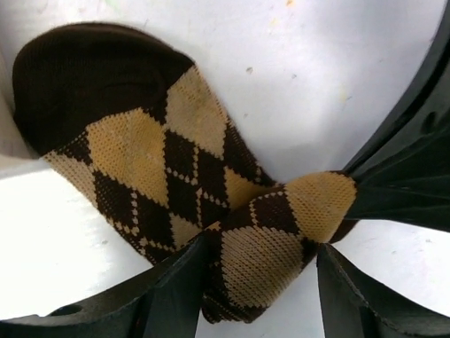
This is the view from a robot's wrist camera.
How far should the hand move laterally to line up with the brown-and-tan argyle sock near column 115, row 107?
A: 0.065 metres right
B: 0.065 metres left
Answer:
B
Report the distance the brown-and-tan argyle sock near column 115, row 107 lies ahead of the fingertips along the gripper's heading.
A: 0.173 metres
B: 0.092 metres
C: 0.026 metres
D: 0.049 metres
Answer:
D
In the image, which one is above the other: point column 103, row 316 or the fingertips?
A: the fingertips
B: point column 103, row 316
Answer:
A
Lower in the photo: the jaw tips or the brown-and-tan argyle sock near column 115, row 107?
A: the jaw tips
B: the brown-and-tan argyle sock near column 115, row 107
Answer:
A
